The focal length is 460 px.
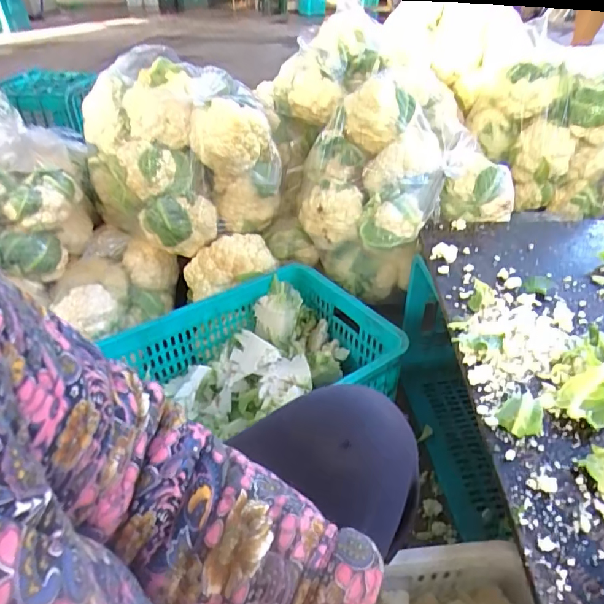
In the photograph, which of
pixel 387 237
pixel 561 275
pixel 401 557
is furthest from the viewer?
pixel 387 237

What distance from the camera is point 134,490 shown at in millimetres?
298

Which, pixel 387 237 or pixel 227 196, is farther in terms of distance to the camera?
pixel 227 196

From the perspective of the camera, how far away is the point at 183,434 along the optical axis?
33.2 centimetres

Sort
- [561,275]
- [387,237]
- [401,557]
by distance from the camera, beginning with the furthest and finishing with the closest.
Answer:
[387,237] → [561,275] → [401,557]

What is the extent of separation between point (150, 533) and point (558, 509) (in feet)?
1.33

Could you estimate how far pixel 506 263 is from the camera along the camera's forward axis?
0.82m

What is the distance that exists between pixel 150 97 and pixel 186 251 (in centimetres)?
33.1

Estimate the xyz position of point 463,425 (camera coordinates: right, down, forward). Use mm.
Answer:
(338, 259, 966)

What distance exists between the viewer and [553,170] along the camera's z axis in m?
1.16

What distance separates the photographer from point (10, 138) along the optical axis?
0.99 m

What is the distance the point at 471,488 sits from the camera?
852 millimetres

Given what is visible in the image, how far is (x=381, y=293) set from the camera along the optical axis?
1034mm

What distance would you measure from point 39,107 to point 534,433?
56.22 inches

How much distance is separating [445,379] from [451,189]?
41.9 cm

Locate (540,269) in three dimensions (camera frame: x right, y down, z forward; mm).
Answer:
(424, -58, 820)

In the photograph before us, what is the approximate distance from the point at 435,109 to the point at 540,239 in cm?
38.1

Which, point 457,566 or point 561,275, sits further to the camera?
point 561,275

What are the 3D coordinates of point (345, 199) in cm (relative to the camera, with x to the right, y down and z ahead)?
(8.7, -20.3, 91.8)

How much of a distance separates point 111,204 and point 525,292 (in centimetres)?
90.3

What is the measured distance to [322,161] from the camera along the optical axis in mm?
939

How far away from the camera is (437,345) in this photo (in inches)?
40.06

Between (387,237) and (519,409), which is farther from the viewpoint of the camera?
(387,237)
